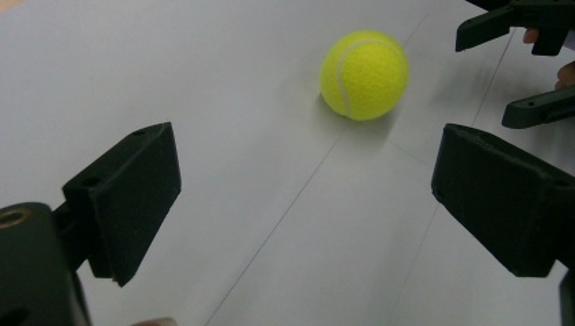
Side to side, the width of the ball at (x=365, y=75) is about 62 millimeters.
